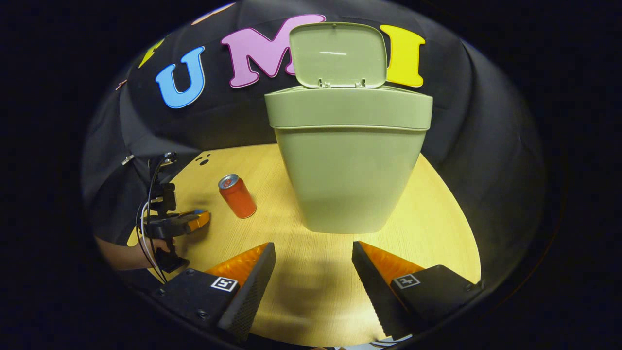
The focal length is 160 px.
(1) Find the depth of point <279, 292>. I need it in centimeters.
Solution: The camera is 20.7 centimeters from point <279, 292>.
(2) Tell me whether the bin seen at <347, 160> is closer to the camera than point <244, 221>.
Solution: Yep
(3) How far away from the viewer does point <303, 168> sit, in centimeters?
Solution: Looks like 20.1 centimeters.
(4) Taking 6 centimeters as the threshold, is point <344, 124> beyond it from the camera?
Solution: Yep
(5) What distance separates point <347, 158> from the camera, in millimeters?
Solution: 177 millimeters or so.
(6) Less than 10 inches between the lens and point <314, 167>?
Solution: Yep
